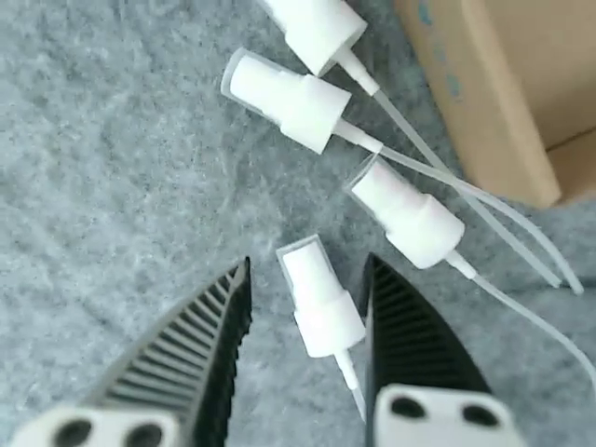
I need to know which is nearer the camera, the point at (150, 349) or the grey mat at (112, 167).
the point at (150, 349)
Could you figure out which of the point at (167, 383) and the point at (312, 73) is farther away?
the point at (312, 73)
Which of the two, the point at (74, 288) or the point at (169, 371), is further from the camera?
the point at (74, 288)
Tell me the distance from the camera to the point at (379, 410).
approx. 2.9 inches
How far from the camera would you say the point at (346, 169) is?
approx. 6.4 inches
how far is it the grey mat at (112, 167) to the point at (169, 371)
approx. 4.1 inches
